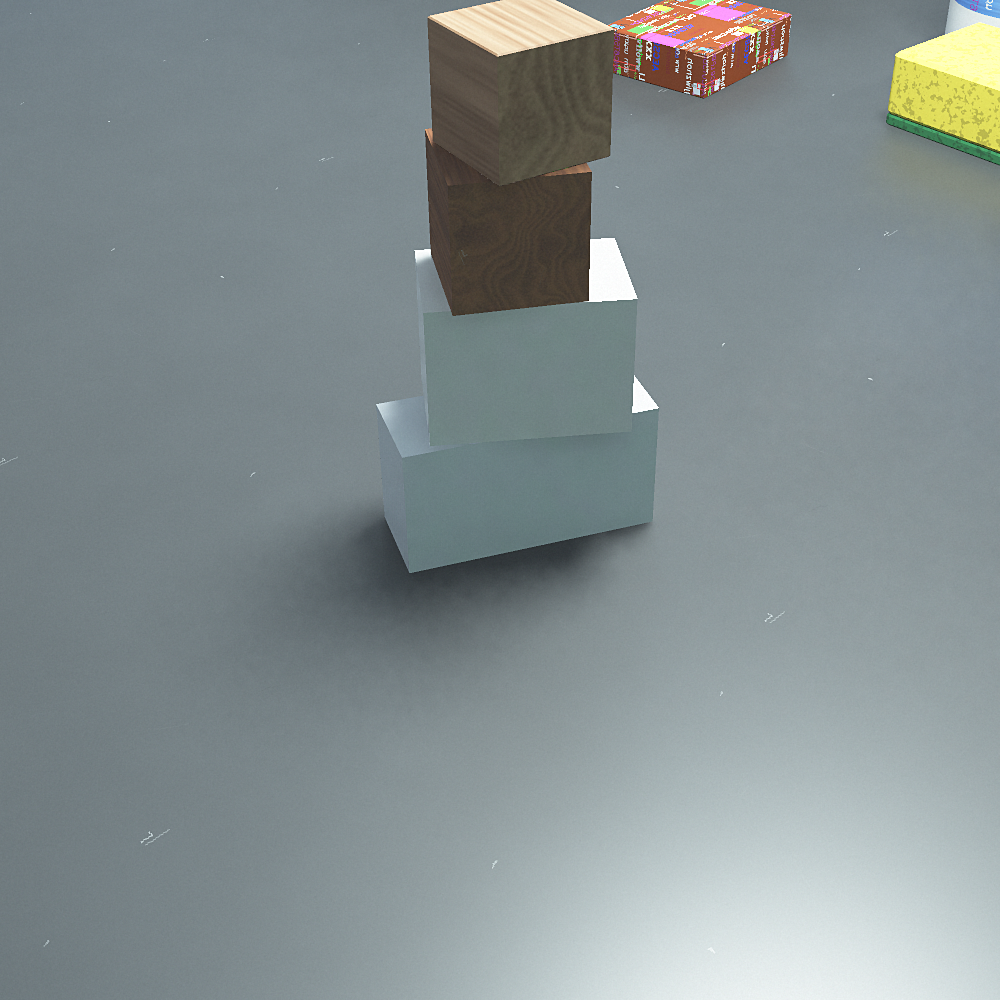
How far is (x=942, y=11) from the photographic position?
3.204 feet

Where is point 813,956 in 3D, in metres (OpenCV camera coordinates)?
(0.081, 0.118, 0.389)

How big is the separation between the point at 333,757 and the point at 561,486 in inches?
5.03

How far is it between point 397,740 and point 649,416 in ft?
0.466

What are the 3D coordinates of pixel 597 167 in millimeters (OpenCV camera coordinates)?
(51, -174, 788)

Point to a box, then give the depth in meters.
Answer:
(699, 44), 0.859 meters

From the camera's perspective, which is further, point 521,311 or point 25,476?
point 25,476

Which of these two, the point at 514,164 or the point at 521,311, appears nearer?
the point at 514,164

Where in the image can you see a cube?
(508, 235)

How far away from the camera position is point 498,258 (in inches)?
17.92

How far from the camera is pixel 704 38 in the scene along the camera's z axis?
0.867 meters

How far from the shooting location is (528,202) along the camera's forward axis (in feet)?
1.464

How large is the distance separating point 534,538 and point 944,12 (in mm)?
620

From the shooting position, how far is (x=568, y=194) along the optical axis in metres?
0.447

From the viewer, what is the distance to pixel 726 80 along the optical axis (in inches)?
34.32

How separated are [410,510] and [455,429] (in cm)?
3.2

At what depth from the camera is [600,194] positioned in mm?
761

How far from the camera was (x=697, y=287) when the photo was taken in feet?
2.233

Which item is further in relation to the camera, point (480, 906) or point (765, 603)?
point (765, 603)
